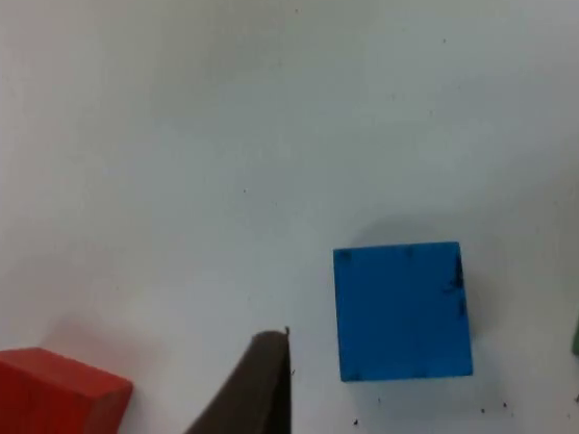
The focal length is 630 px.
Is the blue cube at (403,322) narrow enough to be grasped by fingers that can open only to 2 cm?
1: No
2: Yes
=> 1
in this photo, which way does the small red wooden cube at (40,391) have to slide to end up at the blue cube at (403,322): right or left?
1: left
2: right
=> 2
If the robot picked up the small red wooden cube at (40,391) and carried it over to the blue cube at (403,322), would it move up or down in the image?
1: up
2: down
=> 1
